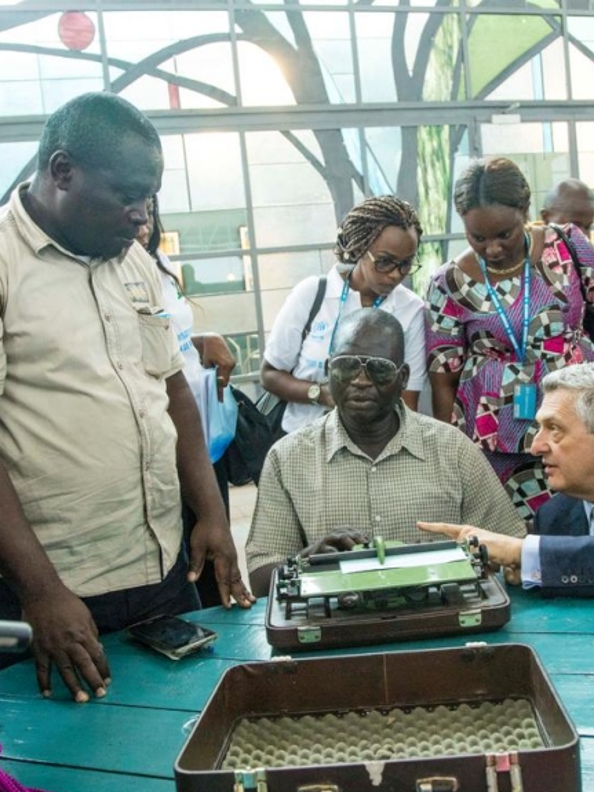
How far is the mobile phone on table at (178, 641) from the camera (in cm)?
183.4
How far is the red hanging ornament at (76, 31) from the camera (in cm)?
589.1
